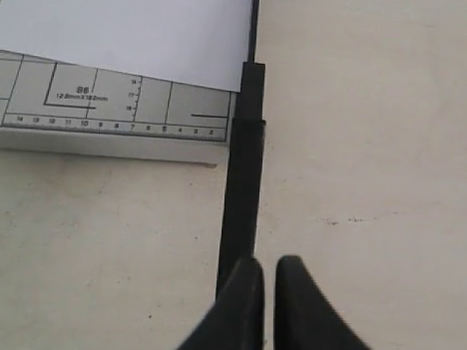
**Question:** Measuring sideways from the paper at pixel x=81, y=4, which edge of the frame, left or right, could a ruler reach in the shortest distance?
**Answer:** Left

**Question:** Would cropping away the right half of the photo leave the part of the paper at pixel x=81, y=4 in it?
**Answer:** Yes

